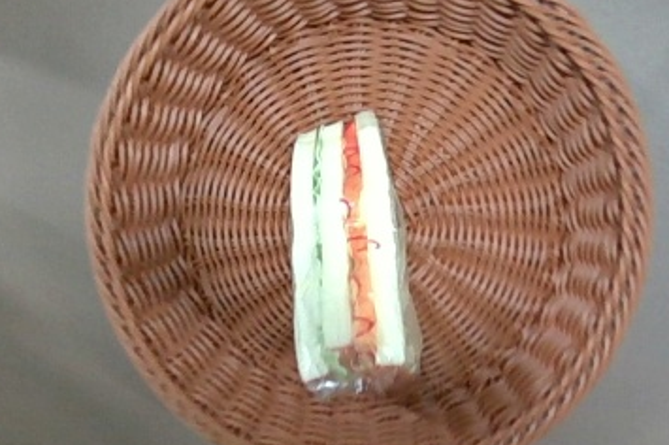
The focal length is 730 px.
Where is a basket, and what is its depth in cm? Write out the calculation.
Location: (407, 21)
Endpoints: (91, 171), (648, 240)
Size in pixels = √((648 − 91)² + (240 − 171)²) = 561 px
True size ≈ 28.7 cm
Distance from the camera = focal length × true size ÷ size in pixels = 730 × 28.7 ÷ 561 = 37.3 cm
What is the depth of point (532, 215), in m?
0.411
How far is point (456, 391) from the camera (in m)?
0.433
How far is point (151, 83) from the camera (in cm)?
37.2
